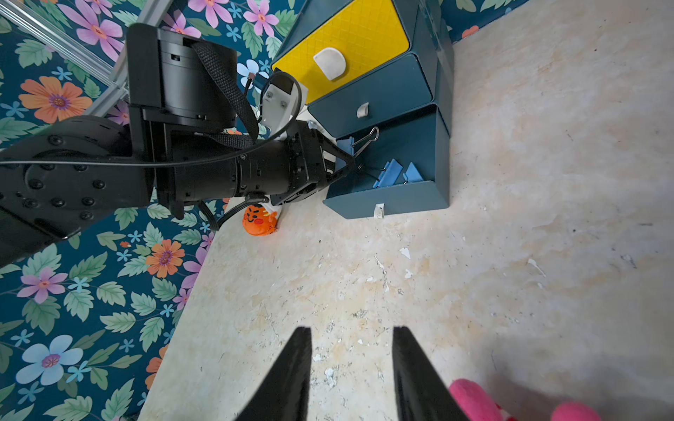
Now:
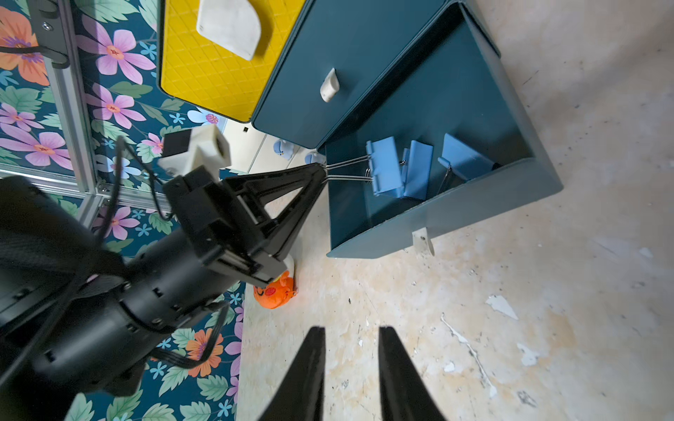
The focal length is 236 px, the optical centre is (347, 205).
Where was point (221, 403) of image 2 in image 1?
[166, 305]
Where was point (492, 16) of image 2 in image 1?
[456, 114]
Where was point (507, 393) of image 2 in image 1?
[393, 290]
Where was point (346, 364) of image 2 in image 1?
[304, 277]
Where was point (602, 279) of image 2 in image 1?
[447, 246]
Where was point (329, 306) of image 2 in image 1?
[302, 242]
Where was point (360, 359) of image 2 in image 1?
[316, 274]
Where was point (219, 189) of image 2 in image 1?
moved
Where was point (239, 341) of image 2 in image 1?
[198, 262]
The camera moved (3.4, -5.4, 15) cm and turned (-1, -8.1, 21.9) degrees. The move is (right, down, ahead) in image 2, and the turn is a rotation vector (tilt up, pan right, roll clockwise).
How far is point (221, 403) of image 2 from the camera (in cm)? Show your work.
Same point in image 1: (166, 305)
Lens distortion: small, but non-square pixels can throw off triangulation
Depth ≈ 61.9 cm
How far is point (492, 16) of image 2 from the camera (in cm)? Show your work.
Same point in image 1: (456, 114)
Lens distortion: small, but non-square pixels can throw off triangulation
Depth ≈ 21.3 cm
